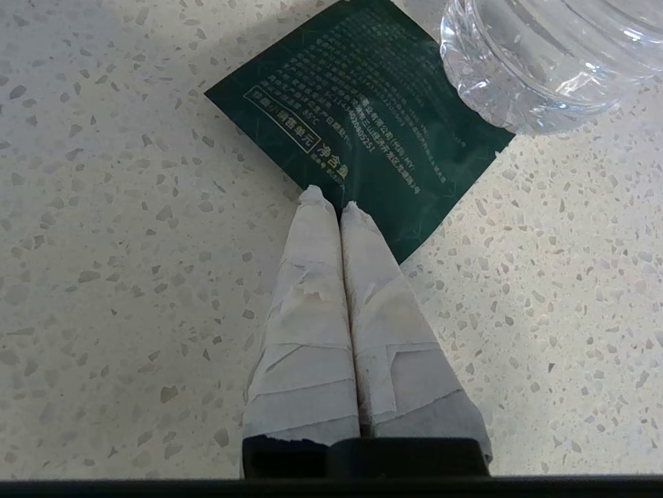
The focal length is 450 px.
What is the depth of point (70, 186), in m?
0.115
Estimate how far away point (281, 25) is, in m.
0.145
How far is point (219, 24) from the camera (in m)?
0.139
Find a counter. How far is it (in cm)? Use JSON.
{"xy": [28, 242], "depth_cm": 10.9}
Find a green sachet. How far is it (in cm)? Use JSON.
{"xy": [358, 131], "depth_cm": 13.2}
